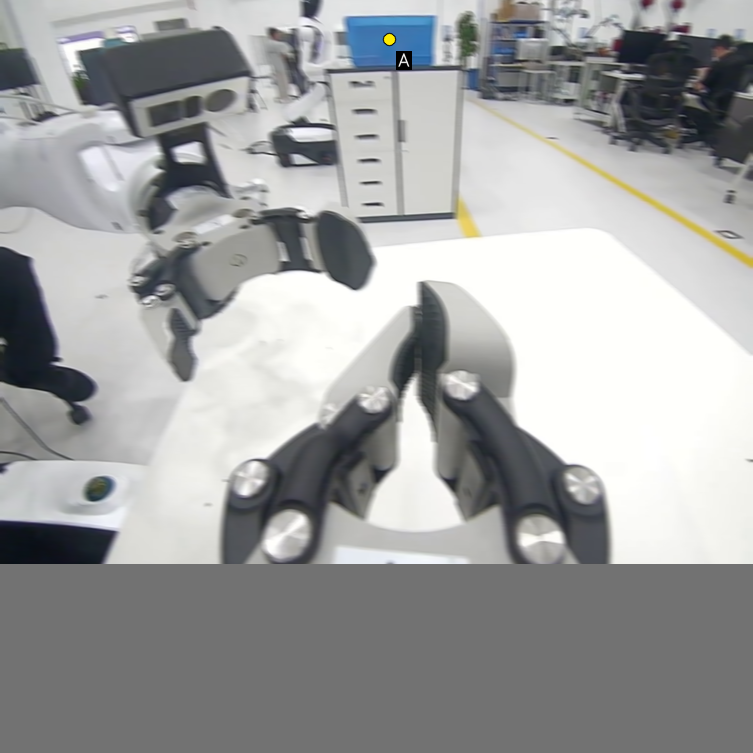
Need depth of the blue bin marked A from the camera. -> 1.90 meters
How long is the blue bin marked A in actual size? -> 0.50 meters
